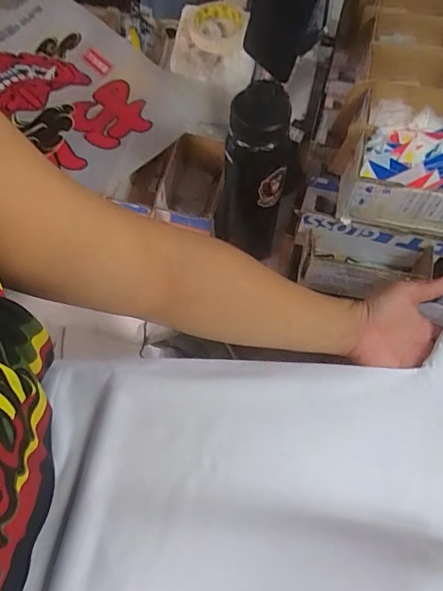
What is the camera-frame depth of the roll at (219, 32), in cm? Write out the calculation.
Edge pixels: (187, 28), (244, 28)
Actual size across the line of sight ~ 9.2 cm
Size in pixels = 244 - 187 = 57 px
Focal length ~ 450 px
Distance from the camera = focal length * actual size / size in pixels = 450 * 9.2 / 57 = 72.6 cm
